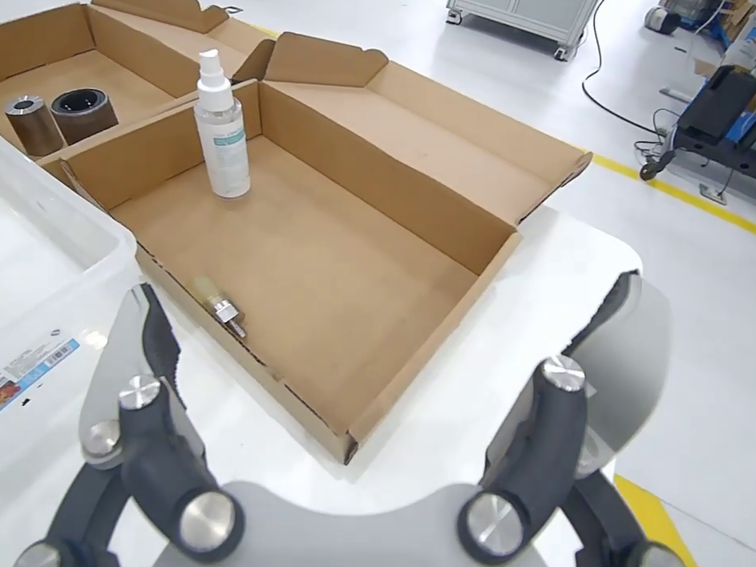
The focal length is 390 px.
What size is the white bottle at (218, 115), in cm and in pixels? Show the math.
True size ≈ 13.5 cm
Edges: (209, 51), (230, 197)
Size in the image = sqrt((230 - 209)^2 + (197 - 51)^2) = 148 px
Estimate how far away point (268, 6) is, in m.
2.432
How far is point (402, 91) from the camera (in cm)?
56.1
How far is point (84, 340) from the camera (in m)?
0.231
